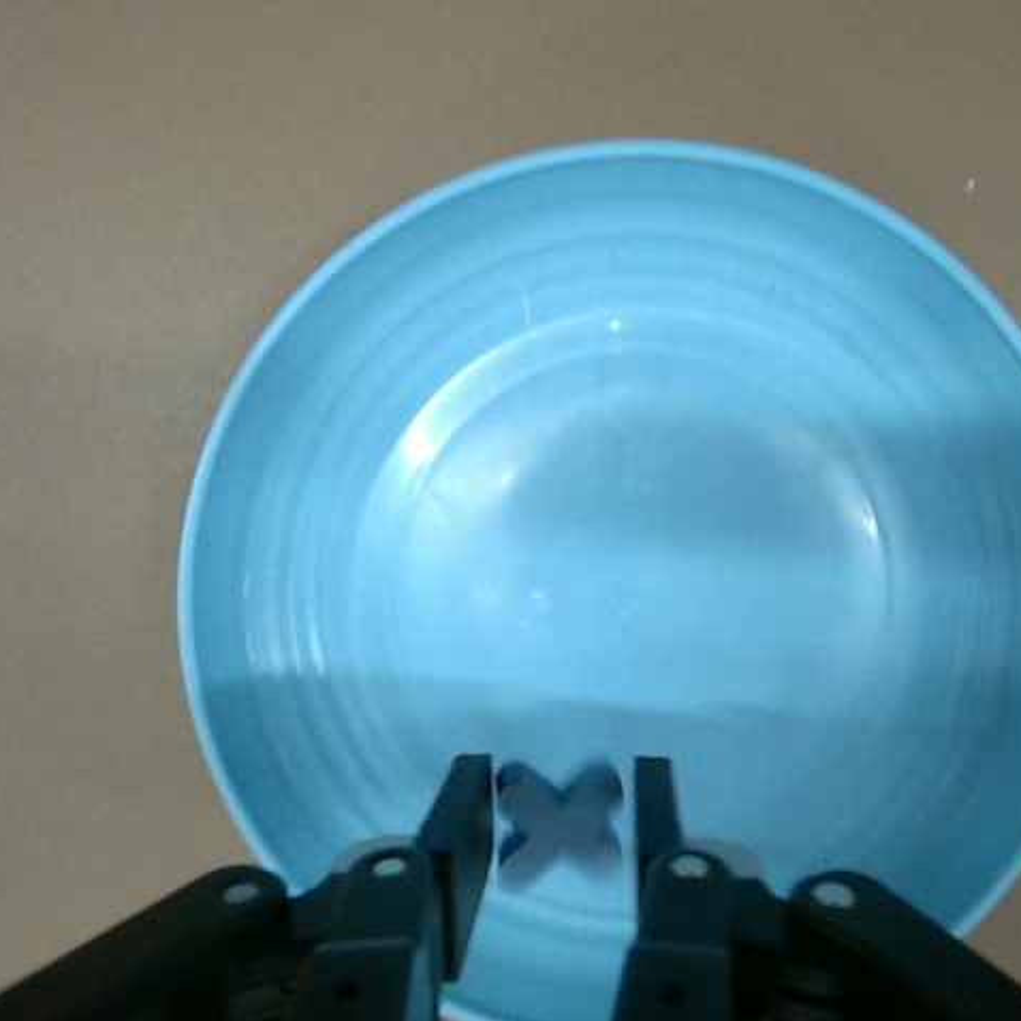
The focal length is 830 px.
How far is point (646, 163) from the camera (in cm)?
17.2
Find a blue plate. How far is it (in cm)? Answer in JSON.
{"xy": [639, 449], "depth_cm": 19.3}
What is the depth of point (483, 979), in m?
0.191
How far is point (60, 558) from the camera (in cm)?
20.3
